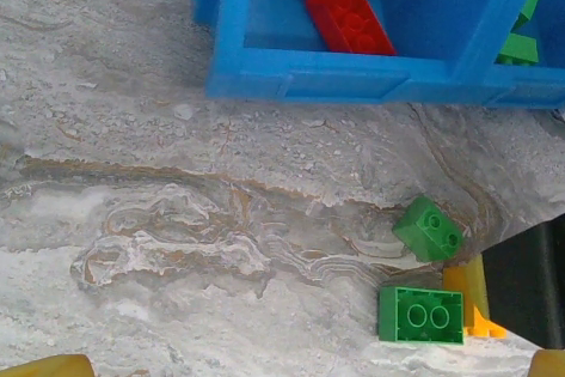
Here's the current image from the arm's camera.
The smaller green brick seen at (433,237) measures 3.9 centimeters across.
